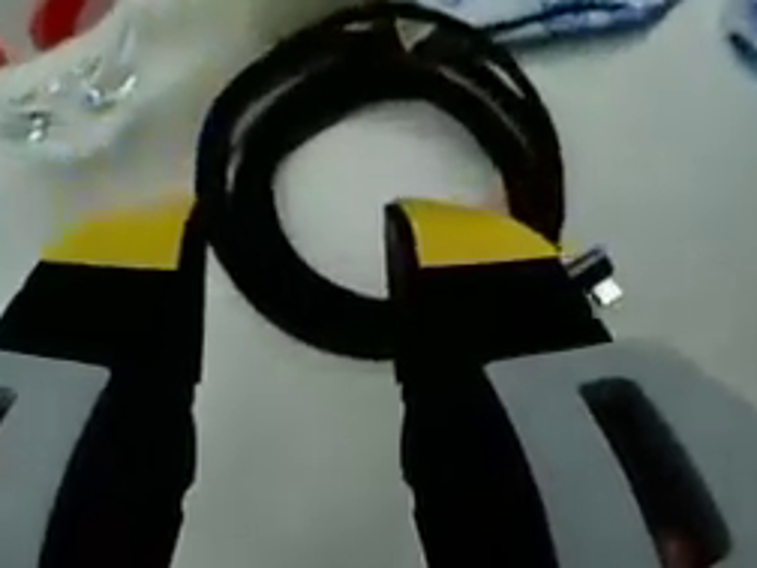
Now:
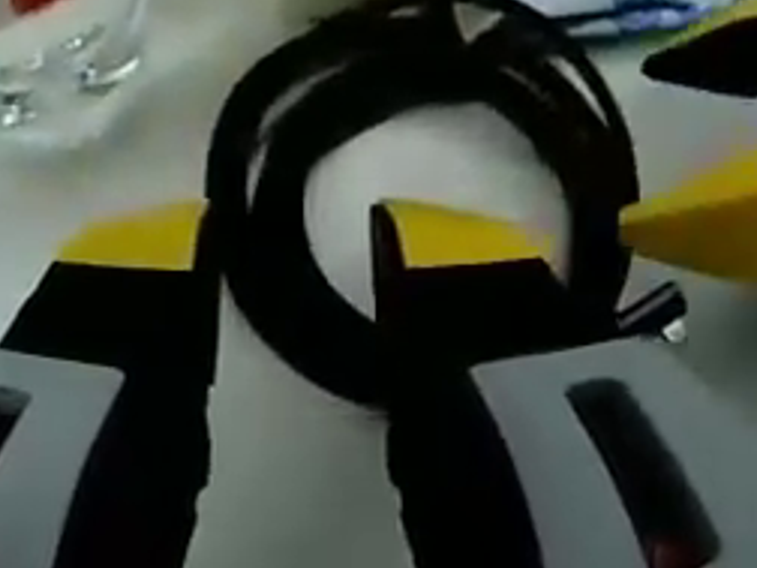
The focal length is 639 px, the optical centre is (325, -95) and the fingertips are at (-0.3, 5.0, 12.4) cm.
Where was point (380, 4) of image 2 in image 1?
[334, 21]
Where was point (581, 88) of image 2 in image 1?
[510, 85]
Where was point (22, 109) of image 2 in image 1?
[45, 124]
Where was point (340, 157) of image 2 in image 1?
[305, 152]
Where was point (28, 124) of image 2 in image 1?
[50, 137]
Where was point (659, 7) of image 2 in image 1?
[588, 9]
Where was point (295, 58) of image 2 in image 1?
[262, 73]
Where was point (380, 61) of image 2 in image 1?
[333, 70]
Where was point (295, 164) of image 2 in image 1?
[265, 162]
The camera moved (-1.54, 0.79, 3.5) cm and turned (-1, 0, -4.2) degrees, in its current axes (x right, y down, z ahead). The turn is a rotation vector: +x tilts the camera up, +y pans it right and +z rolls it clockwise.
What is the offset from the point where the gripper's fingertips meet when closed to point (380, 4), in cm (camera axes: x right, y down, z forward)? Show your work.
Match in image 1: (334, 21)
Lens distortion: small
Corrected for the turn = (334, 21) rotated by (1, 0, 4.2) degrees = (326, 10)
Parallax in x = 326 - 380 = -54 px
Pixels from centre = 326 - 325 = 1 px
Depth = (focal length × move right - pixels from centre × move ahead) / parallax = (639 × (-1.54) - 1 × 3.5) / (-54) = (-984.06 - 3.5) / (-54) = -987.56 / (-54) = 18.3 cm
Right of the camera = (x - centre x) × depth / focal length = (380 - 325) × 18.3 / 639 = 1.6 cm
Down from the camera = (y - centre y) × depth / focal length = (4 - (-95)) × 18.3 / 639 = 2.8 cm
From the fingertips = (right, down, depth) - fingertips = (1.6, 2.8, 18.3) - (-0.3, 5.0, 12.4) = (1.9, -2.2, 5.9) cm
Would closing now pinch that exact spot? no
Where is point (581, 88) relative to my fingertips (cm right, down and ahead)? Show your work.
Match in image 1: (510, 85)
Lens distortion: too large to triangulate
Depth by eye ≈ 17.0 cm
Right of the camera ≈ 7.5 cm
Down from the camera ≈ 5.3 cm
From the fingertips = (right, down, depth) - fingertips = (7.5, 5.3, 17.0) - (-0.3, 5.0, 12.4) = (7.8, 0.3, 4.6) cm
Would closing now pinch that exact spot? no
